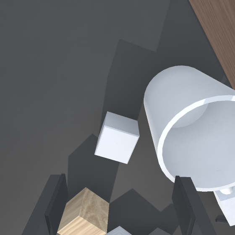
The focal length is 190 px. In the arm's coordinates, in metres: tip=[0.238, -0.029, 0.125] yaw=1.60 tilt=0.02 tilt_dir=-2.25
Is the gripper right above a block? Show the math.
Block: pixel (117, 138)
Going straight down, the gripper lands at: (121, 137)
Gap right in the image ≈ -0.004 m
Gap up in the image ≈ -0.001 m
Image right, in the arm's axes = (cos(yaw), sin(yaw)) = (cos(1.60), sin(1.60)) = (-0.029, 1.000)
Image up, in the arm's axes = (-sin(yaw), cos(yaw)) = (-1.000, -0.029)
Move = gap right * image right + gap up * image up = -0.004 * (-0.029, 1.000) + (-0.001) * (-1.000, -0.029) = (0.001, -0.004) m
Goal = tip + move = (0.238, -0.029) + (0.001, -0.004) = (0.239, -0.033) m
Length of the move = sqrt(0.001^2 + (-0.004)^2) = 0.004 m
Lined up (within 0.02 m)? 0.004 < 0.02, so yes
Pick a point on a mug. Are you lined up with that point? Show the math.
Mug: pixel (196, 131)
Going straight down, the gripper lands at: (121, 137)
Gap right in the image ≈ 0.074 m
Gap up in the image ≈ 0.001 m
Image right, in the arm's axes = (cos(yaw), sin(yaw)) = (cos(1.60), sin(1.60)) = (-0.029, 1.000)
Image up, in the arm's axes = (-sin(yaw), cos(yaw)) = (-1.000, -0.029)
Move = gap right * image right + gap up * image up = 0.074 * (-0.029, 1.000) + 0.001 * (-1.000, -0.029) = (-0.003, 0.074) m
Goal = tip + move = (0.238, -0.029) + (-0.003, 0.074) = (0.235, 0.045) m
Length of the move = sqrt((-0.003)^2 + 0.074^2) = 0.074 m
Lined up (within 0.02 m)? 0.074 >= 0.02, so no
